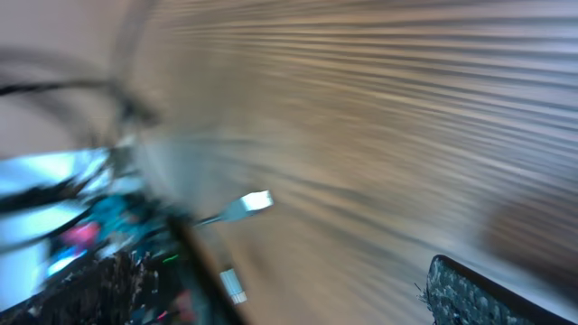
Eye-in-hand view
Query: how far away is the spot at pixel (352, 62) from the camera in this shot
Result: 13.0 centimetres
Query: What's the distance from my viewpoint to the spot at pixel (189, 277)?
Result: 36.7 centimetres
Query: What's the distance from my viewpoint to the spot at pixel (247, 71)?
Result: 20.4 centimetres
Query: Which has the lower depth value, the spot at pixel (303, 65) or the spot at pixel (437, 172)?
Result: the spot at pixel (437, 172)
Query: the depth at the spot at pixel (452, 151)?
Result: 10.2 centimetres
Query: Estimate the true distance between the spot at pixel (437, 172) and the spot at pixel (352, 62).
Result: 5.9 centimetres
